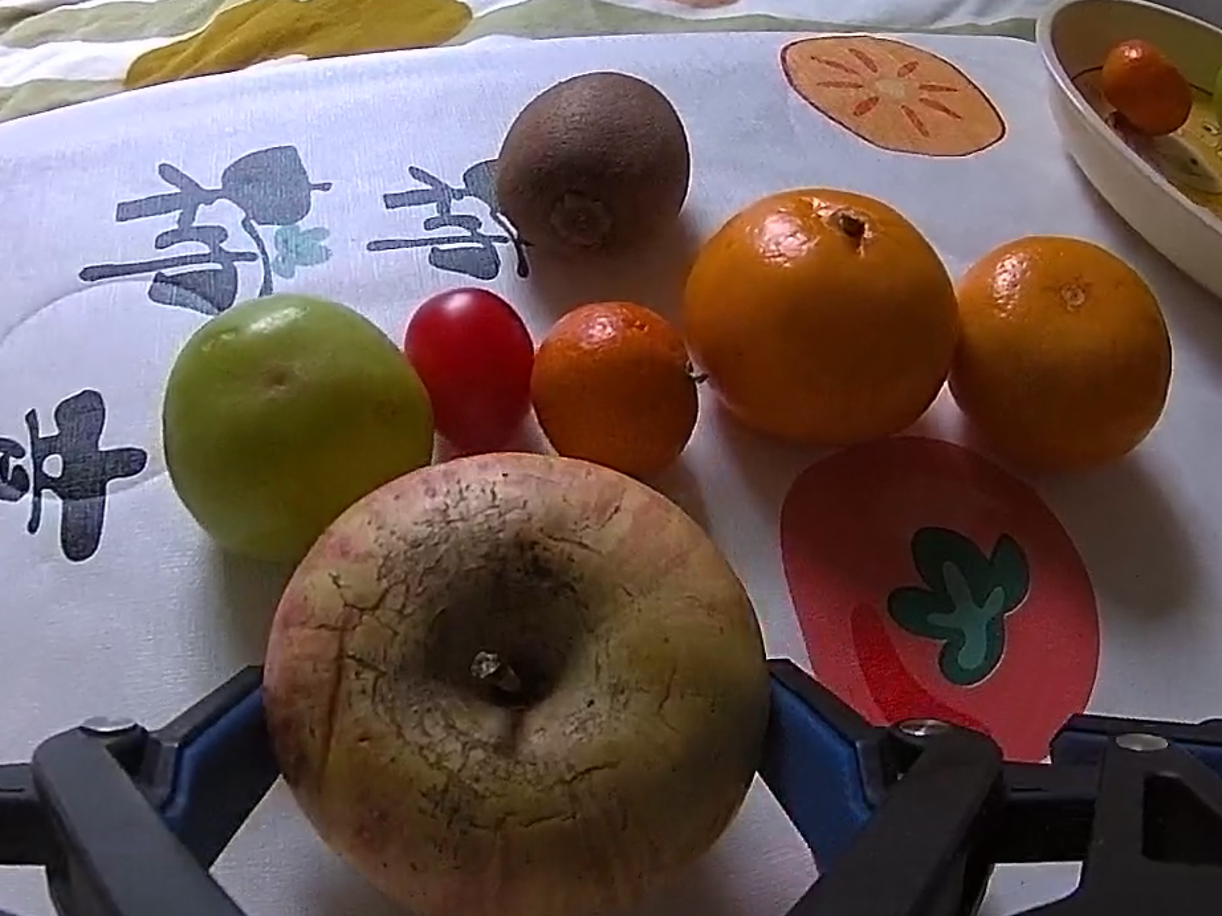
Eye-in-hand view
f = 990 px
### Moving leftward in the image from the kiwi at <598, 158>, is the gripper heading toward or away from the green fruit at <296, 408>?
toward

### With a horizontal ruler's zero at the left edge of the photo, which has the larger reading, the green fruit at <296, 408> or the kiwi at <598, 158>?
the kiwi

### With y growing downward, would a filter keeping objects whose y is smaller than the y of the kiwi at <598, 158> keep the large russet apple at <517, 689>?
no

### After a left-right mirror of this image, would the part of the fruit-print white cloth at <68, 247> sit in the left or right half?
right

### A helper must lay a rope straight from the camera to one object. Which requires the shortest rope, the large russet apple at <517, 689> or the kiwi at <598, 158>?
the large russet apple

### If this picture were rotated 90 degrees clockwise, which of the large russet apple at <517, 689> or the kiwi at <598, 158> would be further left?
the large russet apple

